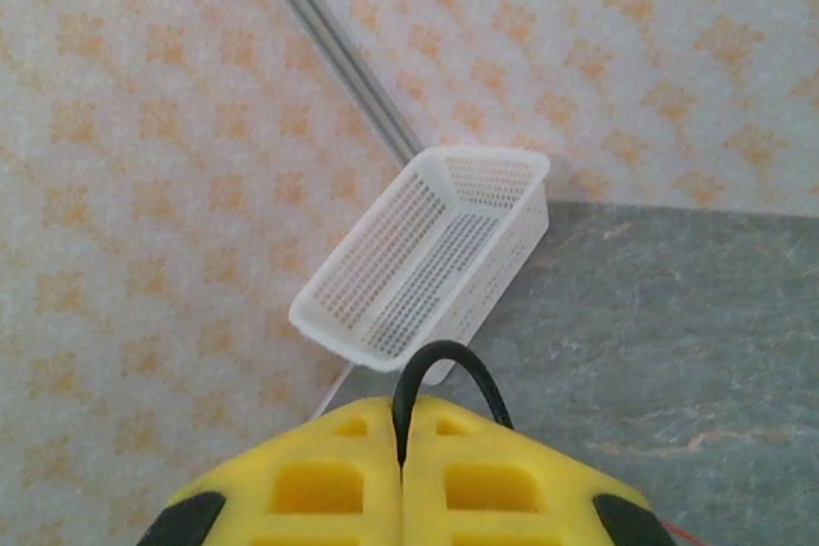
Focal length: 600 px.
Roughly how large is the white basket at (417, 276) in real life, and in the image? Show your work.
Real span ≈ 35.2 cm
Opposite edges: (350, 359), (519, 150)
Apparent span = sqrt((519 - 350)^2 + (359 - 150)^2) = 269 px
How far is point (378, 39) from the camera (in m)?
0.824
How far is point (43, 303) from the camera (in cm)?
64.0
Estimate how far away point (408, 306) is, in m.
0.856
